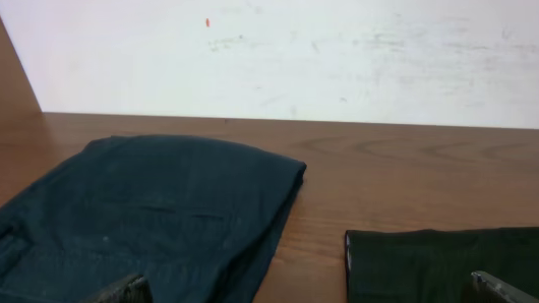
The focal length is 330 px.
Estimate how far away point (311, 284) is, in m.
0.30
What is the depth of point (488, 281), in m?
0.09
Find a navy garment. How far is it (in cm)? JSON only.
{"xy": [162, 207], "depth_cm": 31.5}
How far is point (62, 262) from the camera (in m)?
0.27
